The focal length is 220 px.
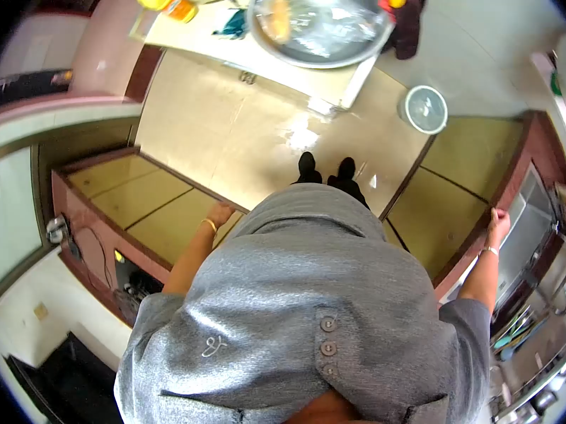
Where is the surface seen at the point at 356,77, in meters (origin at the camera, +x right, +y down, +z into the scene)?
(0.161, -0.302, 0.400)

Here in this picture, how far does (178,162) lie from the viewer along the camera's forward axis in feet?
4.705

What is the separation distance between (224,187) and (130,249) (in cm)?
82.7

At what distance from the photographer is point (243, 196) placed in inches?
55.79

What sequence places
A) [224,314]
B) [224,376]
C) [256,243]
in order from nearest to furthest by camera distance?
[224,376] → [224,314] → [256,243]

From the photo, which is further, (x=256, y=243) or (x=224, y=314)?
(x=256, y=243)

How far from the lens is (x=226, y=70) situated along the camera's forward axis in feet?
3.752

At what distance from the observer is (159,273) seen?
667 millimetres

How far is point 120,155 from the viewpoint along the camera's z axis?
4.181 feet

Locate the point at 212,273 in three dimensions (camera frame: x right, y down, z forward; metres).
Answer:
(-0.066, 0.057, 0.192)

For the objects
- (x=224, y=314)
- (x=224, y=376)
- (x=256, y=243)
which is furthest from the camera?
(x=256, y=243)

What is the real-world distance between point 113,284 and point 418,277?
121.5 centimetres

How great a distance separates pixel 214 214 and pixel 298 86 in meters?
0.415

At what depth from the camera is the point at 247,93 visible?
1.159 meters

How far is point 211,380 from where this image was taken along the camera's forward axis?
11.7 cm

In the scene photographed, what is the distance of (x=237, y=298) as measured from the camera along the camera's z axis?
0.169 meters

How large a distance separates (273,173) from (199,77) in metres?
0.859

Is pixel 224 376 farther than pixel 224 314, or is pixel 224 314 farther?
pixel 224 314

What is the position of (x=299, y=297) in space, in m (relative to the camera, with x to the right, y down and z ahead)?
(0.013, 0.070, 0.168)

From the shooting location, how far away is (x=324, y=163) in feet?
4.104

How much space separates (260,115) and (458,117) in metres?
1.118

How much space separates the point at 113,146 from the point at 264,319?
5.968ft
